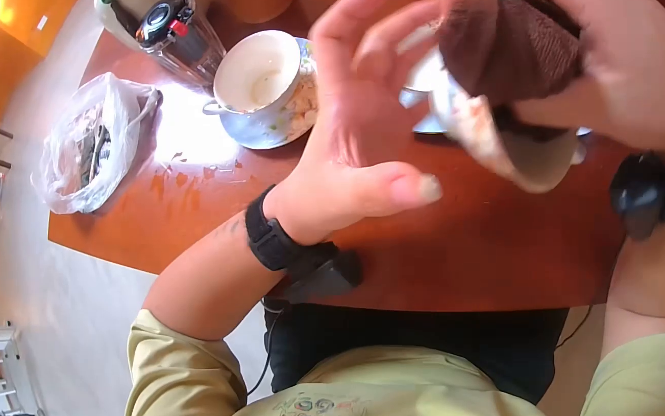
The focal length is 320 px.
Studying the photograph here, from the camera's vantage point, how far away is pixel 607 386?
0.168m

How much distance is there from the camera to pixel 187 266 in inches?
10.39

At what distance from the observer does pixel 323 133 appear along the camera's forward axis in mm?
173

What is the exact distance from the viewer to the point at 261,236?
0.225 meters

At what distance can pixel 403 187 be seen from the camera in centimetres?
12.2

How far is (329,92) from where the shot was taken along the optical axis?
0.548 ft

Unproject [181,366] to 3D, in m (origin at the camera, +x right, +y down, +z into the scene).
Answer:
(-0.146, 0.144, 0.241)

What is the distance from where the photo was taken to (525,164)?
0.144m

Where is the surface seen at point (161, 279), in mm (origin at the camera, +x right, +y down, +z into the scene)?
(-175, 71, 277)

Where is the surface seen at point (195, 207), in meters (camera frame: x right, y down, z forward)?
(-0.174, 0.000, 0.371)

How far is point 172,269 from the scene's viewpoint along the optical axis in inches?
10.69

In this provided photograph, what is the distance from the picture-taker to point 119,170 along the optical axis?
1.279 ft
